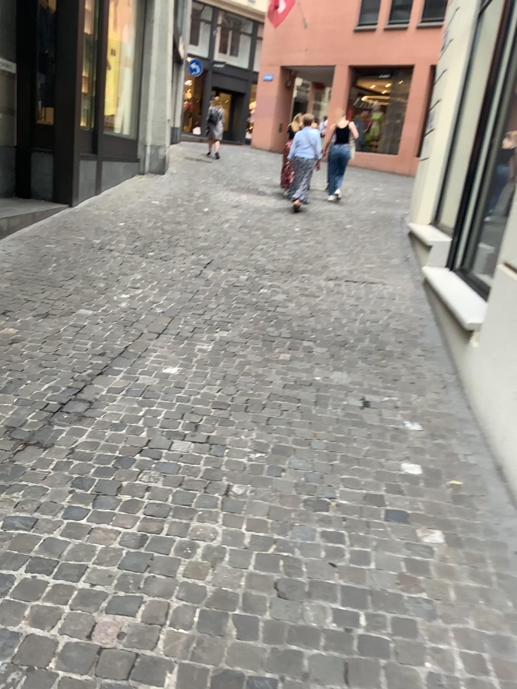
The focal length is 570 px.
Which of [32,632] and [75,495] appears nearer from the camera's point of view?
[32,632]

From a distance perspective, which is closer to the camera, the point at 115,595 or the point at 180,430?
the point at 115,595

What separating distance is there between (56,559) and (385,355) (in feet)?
9.41

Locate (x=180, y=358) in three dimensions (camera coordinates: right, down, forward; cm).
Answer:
(-51, 14, 377)

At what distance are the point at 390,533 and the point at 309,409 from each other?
3.63 feet

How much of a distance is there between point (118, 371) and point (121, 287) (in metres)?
1.60

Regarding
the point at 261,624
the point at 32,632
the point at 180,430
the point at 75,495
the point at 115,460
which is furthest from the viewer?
the point at 180,430

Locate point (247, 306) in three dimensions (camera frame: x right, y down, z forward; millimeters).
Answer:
(-84, -257, 4875)

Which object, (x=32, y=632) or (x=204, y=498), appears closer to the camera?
(x=32, y=632)

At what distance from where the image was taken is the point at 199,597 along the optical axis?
1804 mm

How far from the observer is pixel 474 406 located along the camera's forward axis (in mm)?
3371

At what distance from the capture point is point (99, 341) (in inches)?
153

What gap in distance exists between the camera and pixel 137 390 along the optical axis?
3.25 meters

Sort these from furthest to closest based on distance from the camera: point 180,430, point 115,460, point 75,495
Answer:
1. point 180,430
2. point 115,460
3. point 75,495

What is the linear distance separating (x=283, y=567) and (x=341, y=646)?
0.35 meters

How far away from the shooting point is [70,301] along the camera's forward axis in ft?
14.7

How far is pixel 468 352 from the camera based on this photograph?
3.70 meters

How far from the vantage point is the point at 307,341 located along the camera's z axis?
427cm

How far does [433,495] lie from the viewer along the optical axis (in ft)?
8.22

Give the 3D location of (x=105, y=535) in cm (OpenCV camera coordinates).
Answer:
(-54, 71, 203)

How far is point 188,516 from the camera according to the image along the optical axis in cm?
219

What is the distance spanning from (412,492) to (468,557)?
0.42 meters

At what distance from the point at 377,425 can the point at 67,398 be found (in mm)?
1684
